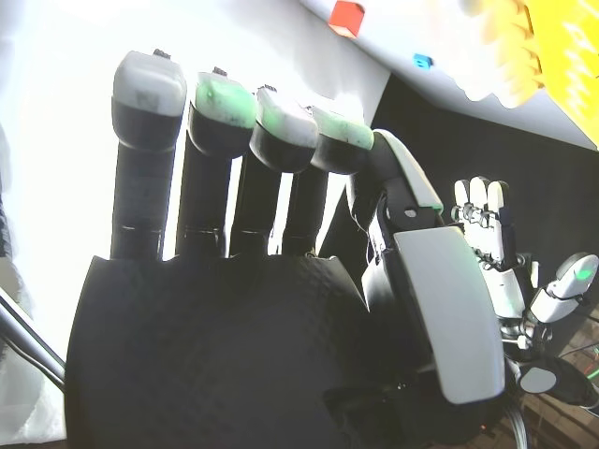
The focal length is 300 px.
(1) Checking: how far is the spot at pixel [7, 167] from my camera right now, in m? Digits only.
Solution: 0.312
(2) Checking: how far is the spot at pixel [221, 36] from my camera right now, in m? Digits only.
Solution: 0.406
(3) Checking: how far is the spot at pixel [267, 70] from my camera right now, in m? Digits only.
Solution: 0.477
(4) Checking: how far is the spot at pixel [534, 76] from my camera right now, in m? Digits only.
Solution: 0.317
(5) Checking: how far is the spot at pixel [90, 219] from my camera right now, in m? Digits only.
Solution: 0.389
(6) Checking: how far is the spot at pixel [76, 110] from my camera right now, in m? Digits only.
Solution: 0.333
